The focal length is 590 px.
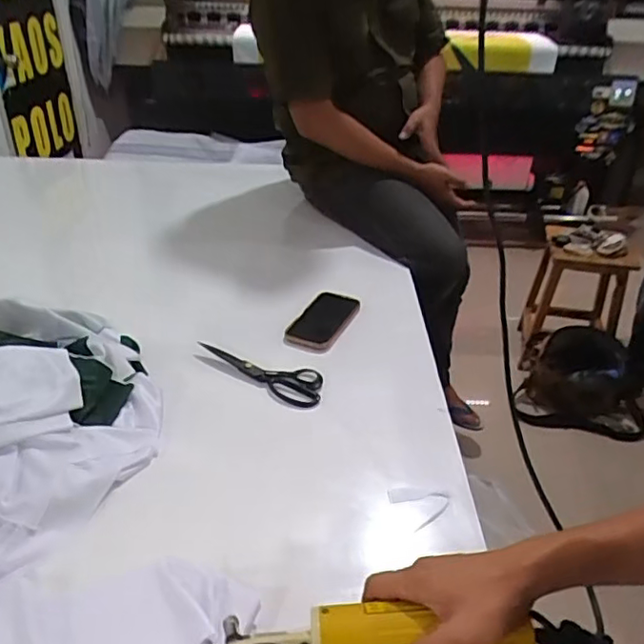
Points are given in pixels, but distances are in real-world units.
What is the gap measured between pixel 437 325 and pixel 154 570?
1288 mm

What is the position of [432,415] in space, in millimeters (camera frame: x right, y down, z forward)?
(159, 134, 836)

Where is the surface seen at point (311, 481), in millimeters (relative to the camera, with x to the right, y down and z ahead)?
(-13, 201, 738)

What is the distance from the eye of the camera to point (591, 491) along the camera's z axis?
2053 mm

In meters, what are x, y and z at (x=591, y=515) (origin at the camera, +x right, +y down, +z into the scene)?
(0.940, 0.677, 2.044)

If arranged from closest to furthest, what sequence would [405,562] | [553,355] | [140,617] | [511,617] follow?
[511,617], [140,617], [405,562], [553,355]

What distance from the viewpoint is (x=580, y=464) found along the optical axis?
6.768 ft

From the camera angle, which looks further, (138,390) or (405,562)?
(138,390)

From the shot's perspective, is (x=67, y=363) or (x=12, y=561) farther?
(x=67, y=363)

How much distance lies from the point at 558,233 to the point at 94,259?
1692mm

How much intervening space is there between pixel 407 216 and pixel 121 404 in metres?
0.713

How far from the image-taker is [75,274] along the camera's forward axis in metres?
1.589

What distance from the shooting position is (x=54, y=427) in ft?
2.430

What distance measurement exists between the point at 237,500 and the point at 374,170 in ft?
2.758

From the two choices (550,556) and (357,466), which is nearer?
(550,556)

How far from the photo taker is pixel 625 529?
16.84 inches

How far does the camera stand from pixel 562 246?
7.261 feet

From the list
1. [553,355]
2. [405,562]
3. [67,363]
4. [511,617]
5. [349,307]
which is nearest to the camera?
[511,617]

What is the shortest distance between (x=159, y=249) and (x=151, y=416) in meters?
0.601

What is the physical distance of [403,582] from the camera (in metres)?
0.463

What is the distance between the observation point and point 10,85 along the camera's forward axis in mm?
2465

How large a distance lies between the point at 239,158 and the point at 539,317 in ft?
4.472

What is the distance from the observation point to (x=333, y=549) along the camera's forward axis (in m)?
0.658
